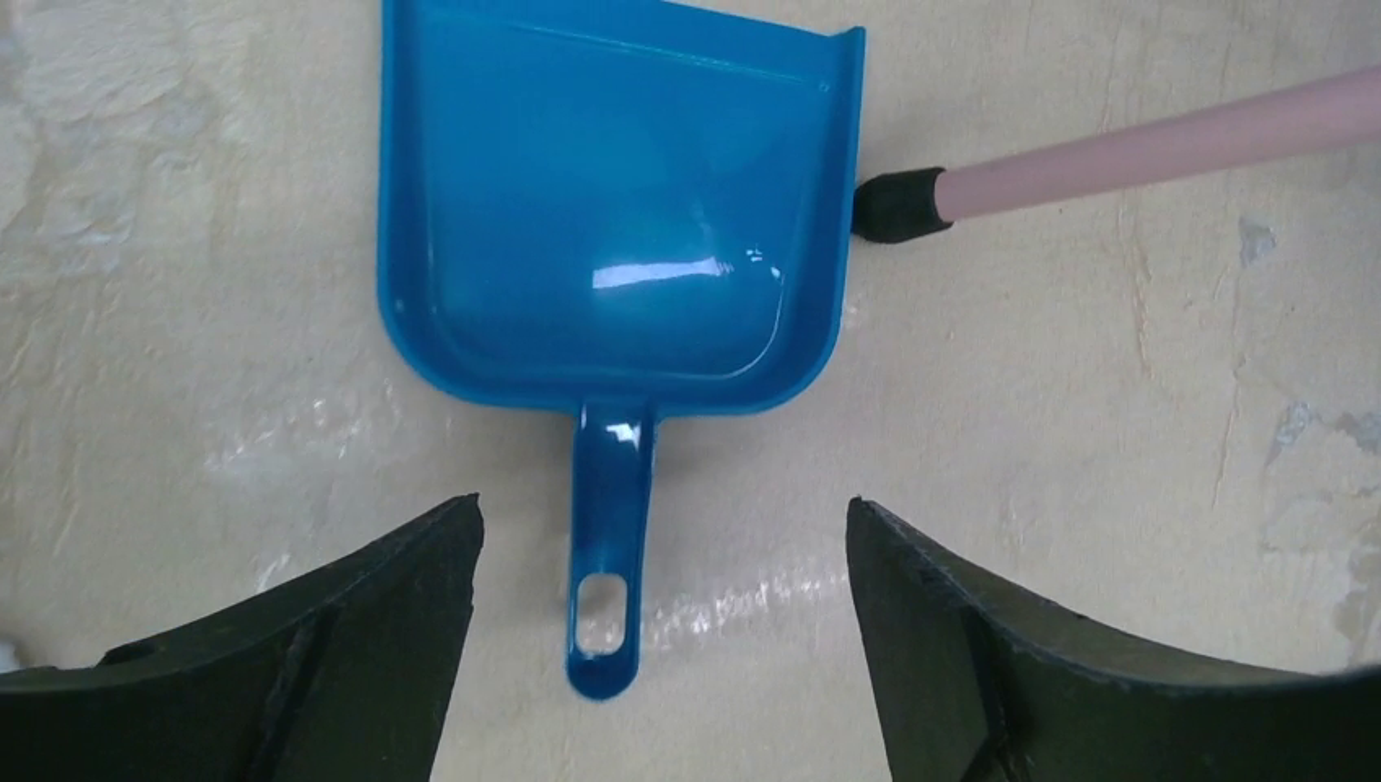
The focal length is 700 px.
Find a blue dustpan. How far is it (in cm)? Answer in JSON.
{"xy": [621, 134], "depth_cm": 18.6}
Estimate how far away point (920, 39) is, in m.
0.21
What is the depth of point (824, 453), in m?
0.21
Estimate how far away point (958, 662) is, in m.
0.09
